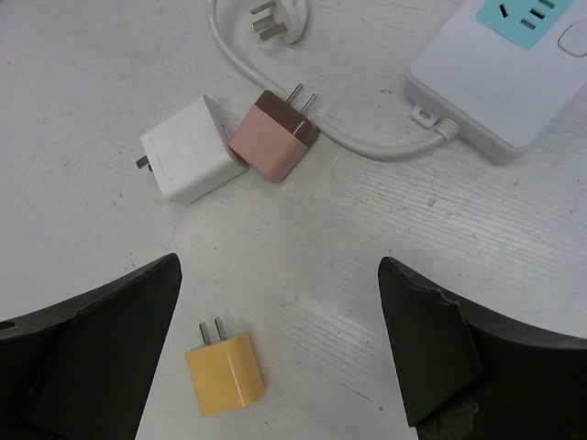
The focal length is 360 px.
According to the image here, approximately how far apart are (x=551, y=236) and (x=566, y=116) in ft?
0.222

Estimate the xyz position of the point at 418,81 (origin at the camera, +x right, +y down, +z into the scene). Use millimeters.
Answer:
(69, -80, 198)

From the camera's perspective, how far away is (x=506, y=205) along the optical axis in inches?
8.16

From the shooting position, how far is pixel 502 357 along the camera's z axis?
0.063 meters

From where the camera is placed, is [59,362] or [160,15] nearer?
[59,362]

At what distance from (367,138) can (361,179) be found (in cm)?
2.7

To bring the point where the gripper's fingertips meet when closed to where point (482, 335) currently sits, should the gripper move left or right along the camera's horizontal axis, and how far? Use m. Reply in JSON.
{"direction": "right", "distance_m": 0.044}

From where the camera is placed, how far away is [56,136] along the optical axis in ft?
1.036

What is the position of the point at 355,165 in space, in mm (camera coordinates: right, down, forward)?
(40, -39, 235)

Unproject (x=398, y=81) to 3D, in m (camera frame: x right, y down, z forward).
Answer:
(0.067, -0.092, 0.229)

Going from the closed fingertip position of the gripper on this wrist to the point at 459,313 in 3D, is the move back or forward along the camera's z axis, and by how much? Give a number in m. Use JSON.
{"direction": "back", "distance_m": 0.062}

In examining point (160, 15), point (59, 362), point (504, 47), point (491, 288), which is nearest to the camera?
point (59, 362)

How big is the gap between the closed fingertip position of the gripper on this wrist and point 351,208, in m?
0.100

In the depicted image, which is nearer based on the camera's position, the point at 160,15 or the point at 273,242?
the point at 273,242

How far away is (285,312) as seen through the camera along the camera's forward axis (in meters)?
0.244

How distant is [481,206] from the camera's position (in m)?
0.211

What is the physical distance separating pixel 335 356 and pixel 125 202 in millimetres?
202

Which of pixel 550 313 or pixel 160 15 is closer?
pixel 550 313

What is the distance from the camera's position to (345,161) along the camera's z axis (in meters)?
0.237

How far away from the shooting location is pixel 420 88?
19.9cm

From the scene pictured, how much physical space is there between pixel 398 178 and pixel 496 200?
0.189ft

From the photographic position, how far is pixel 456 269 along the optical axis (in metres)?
0.214

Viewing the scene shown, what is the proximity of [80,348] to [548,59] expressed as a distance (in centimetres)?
23.0

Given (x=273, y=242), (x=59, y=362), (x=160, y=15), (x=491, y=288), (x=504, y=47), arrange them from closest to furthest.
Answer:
(x=59, y=362), (x=504, y=47), (x=491, y=288), (x=273, y=242), (x=160, y=15)

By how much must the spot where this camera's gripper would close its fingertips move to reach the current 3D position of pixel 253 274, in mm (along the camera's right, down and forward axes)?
(-22, 18, 103)

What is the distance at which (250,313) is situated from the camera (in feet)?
0.827

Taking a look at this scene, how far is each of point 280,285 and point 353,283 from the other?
5.0cm
